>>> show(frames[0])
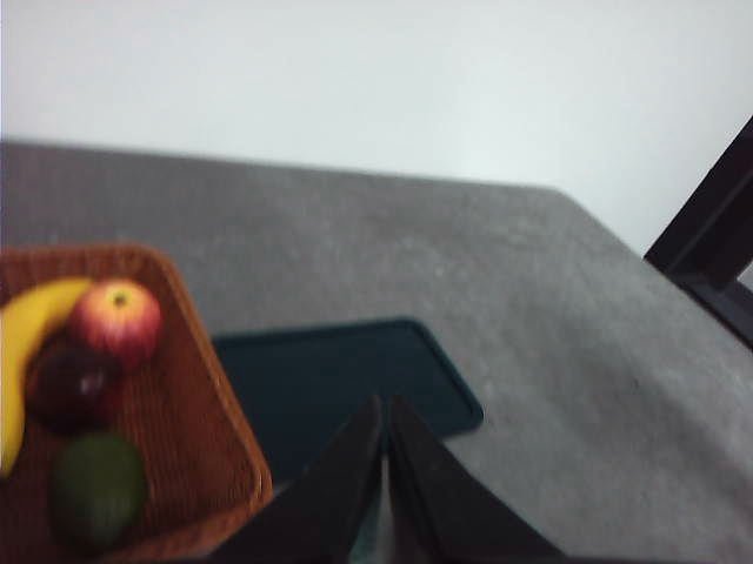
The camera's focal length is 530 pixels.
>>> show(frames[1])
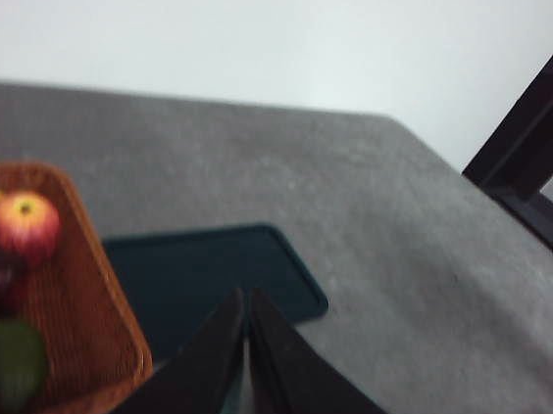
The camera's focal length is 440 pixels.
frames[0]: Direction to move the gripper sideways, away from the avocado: right.
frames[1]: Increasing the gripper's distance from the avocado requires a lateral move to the right.
